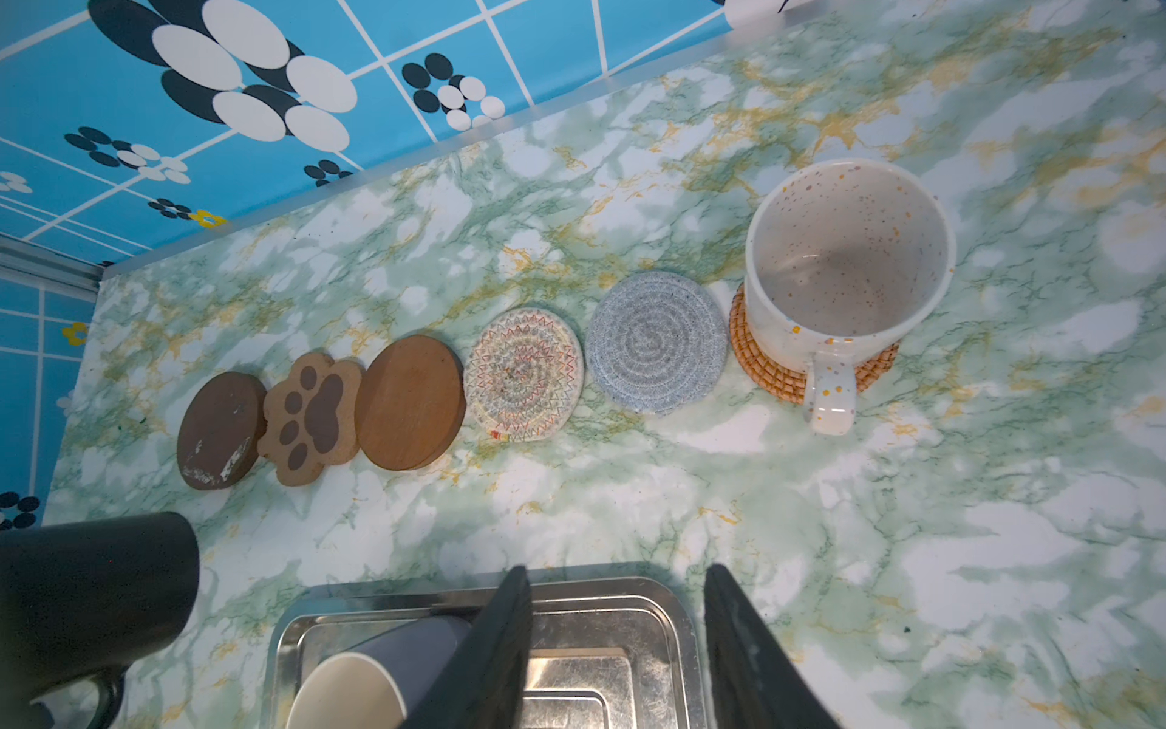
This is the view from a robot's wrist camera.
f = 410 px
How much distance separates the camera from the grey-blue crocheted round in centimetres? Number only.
30.9
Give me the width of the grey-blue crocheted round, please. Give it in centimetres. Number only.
10.5
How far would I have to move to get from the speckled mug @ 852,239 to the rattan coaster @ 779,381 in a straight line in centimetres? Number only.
9.4
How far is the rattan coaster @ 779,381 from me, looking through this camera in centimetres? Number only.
27.8
